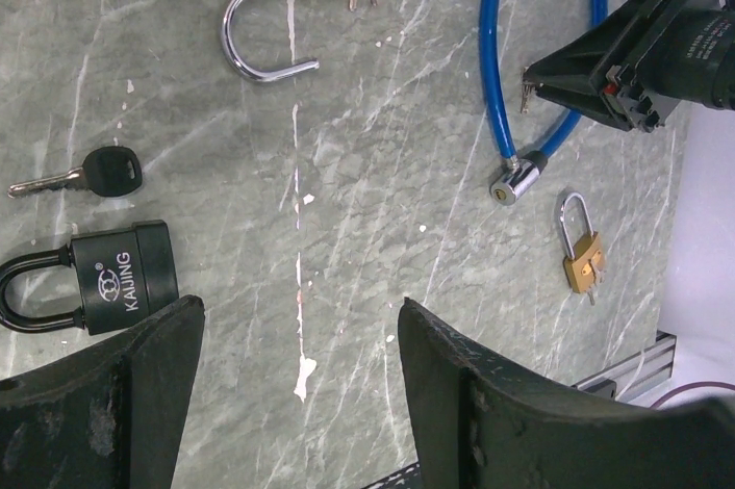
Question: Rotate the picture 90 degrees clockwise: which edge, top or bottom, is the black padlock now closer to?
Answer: top

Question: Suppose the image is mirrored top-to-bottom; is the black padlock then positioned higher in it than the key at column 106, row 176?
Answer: yes

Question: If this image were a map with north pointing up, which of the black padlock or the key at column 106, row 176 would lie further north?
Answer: the key

